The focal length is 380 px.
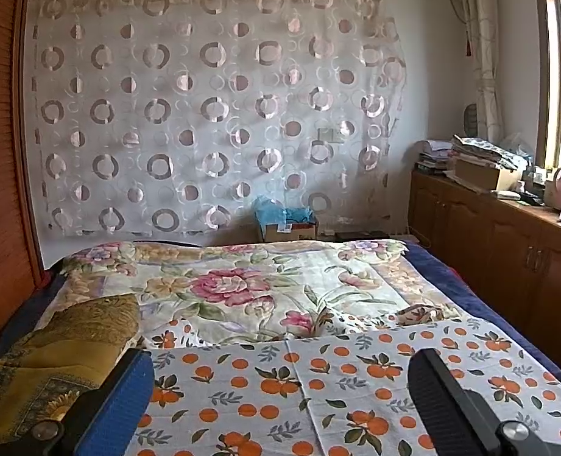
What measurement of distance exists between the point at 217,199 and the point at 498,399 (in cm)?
187.8

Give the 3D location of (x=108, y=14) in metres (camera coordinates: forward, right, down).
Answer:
(1.652, -0.918, -1.180)

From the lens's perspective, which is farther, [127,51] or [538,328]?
[127,51]

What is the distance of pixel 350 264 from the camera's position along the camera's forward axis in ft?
4.514

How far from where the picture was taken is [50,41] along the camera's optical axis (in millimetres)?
1610

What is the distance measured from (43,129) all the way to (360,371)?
207.6 centimetres

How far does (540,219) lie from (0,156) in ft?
6.506

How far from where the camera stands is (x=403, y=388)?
0.391 meters

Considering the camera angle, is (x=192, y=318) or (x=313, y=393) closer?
(x=313, y=393)

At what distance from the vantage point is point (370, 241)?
161.0 centimetres

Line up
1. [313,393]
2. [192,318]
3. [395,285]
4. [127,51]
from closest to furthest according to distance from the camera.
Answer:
1. [313,393]
2. [192,318]
3. [395,285]
4. [127,51]

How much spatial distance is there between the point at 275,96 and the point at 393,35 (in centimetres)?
82.9

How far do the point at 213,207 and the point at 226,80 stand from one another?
71.1 centimetres

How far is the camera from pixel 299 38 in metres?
1.910

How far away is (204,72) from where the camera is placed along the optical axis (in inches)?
73.76

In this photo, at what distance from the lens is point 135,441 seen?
11.82 inches

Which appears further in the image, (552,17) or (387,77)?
(387,77)

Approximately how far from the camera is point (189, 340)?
84.2cm

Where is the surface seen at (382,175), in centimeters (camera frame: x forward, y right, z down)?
(224.6, 62.2, -33.1)

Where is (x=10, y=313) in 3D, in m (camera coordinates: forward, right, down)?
(0.875, -0.794, 0.233)

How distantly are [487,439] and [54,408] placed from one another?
336mm

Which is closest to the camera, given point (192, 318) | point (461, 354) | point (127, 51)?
point (461, 354)

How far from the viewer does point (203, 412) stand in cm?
34.9
